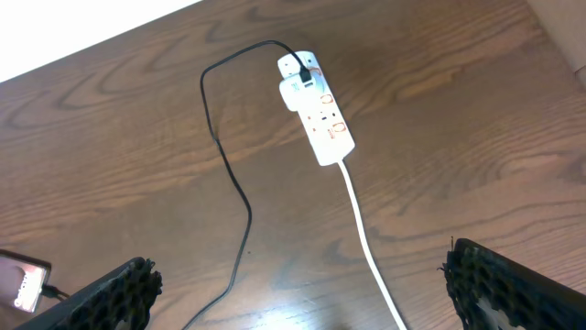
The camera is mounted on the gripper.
The gripper needs to line up with the white strip located at x=341, y=163; what side-to-side move does that take? Use inches. -> 3.2 in to the right
The gripper tips — how far from the white adapter located at x=308, y=96? Use inches. -> 16.0 in
Forward distance along the gripper's axis, fingertips to the white strip located at x=341, y=163? Use inches. -> 14.8 in
